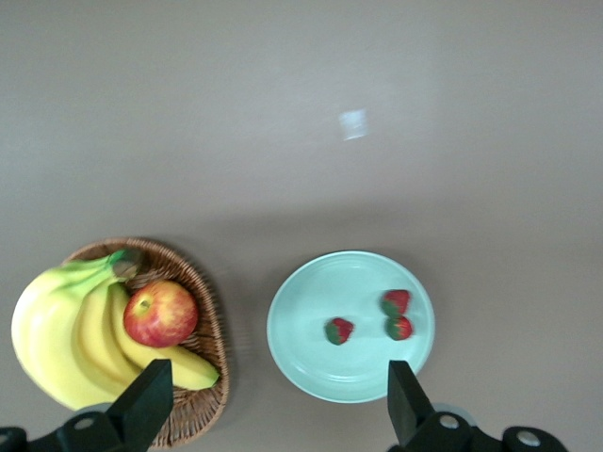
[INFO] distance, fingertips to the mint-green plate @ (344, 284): 290 mm.
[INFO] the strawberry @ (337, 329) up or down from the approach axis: Down.
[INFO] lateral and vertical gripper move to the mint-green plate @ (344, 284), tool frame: 59 mm to the right / 30 mm down.
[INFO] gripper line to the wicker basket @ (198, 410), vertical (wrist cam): 198 mm down.
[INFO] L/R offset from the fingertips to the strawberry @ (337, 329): 49 mm to the right.
